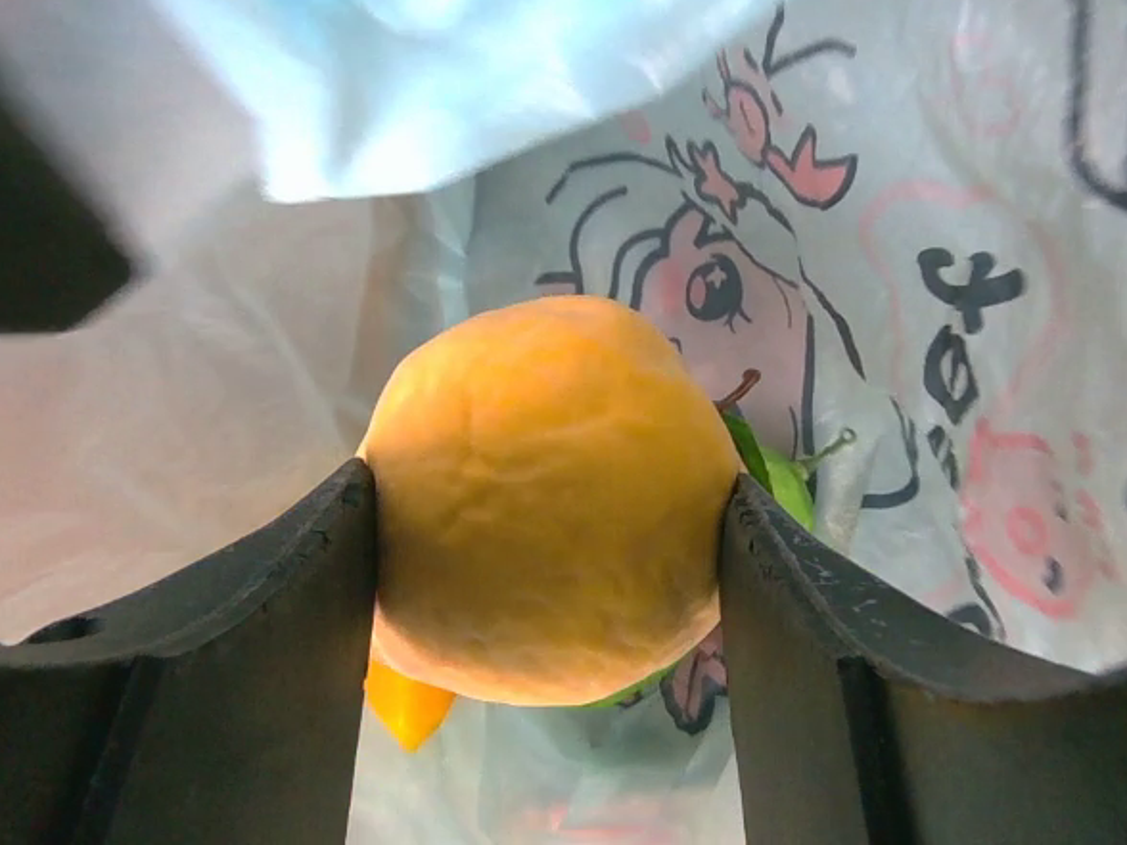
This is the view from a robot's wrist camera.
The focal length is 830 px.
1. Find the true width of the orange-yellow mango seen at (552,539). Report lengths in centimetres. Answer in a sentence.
A gripper closing on the orange-yellow mango seen at (552,539) needs an opening of about 5.4 cm.
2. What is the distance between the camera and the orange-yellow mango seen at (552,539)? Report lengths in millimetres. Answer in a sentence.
The distance from the camera to the orange-yellow mango seen at (552,539) is 123 mm.
